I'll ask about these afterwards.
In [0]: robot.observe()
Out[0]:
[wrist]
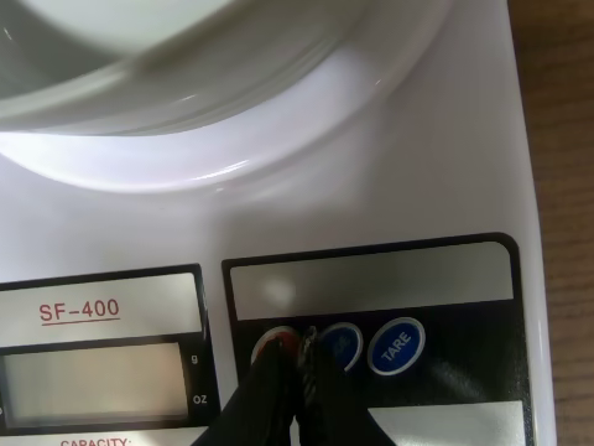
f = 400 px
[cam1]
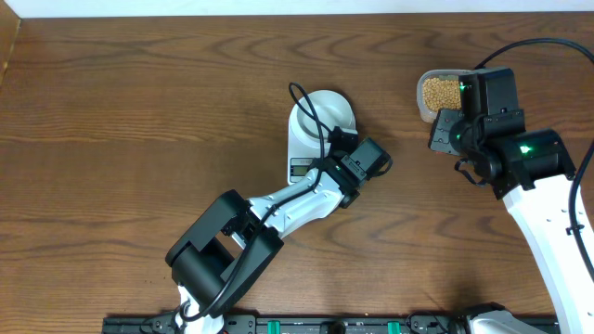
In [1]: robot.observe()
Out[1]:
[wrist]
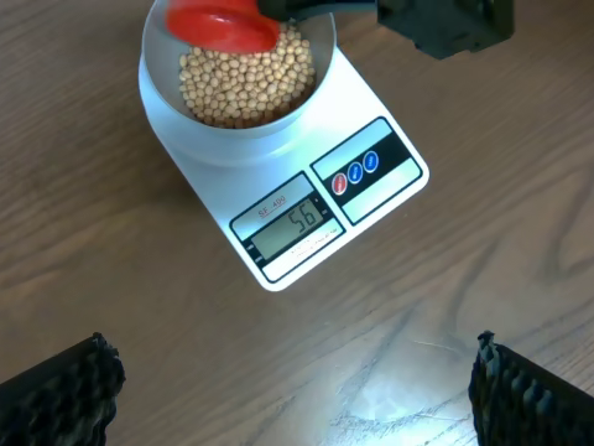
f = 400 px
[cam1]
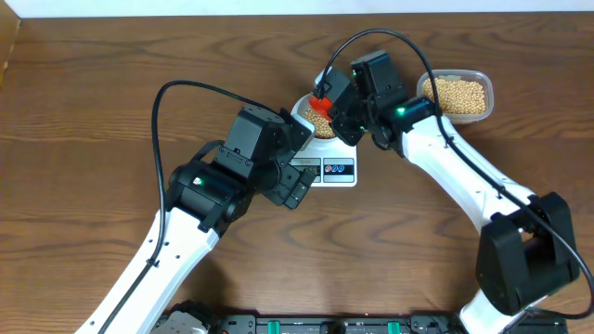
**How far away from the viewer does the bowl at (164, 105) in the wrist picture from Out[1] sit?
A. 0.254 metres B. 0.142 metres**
A.

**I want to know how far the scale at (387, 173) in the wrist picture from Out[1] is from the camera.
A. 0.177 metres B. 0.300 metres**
B.

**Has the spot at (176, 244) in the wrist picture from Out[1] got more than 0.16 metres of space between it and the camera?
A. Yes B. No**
A.

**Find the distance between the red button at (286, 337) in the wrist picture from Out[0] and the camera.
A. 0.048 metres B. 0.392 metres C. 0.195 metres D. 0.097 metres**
D.

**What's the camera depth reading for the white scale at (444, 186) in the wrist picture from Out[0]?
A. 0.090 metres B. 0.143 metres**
A.

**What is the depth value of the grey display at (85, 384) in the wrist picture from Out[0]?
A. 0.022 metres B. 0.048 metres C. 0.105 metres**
C.

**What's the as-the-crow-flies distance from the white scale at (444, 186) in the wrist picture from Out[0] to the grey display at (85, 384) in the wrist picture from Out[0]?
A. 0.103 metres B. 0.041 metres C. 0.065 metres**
A.

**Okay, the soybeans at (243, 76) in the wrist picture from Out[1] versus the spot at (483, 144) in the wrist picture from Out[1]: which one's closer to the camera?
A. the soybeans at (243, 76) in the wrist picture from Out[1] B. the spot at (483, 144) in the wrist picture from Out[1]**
A.

